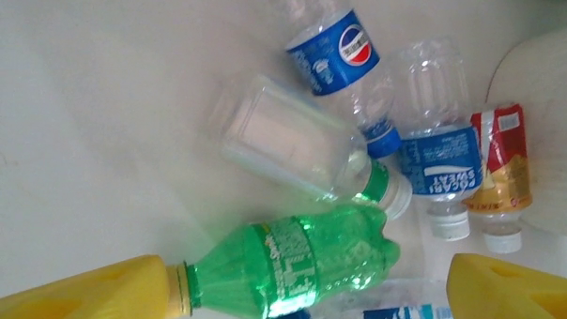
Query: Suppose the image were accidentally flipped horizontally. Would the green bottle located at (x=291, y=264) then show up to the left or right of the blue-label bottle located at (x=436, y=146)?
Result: Right.
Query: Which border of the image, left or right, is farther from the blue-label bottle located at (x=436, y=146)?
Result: Left.
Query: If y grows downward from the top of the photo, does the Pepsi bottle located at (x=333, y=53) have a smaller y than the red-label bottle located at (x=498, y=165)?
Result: Yes.
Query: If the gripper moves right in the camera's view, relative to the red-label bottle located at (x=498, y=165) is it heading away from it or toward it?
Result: Toward it.
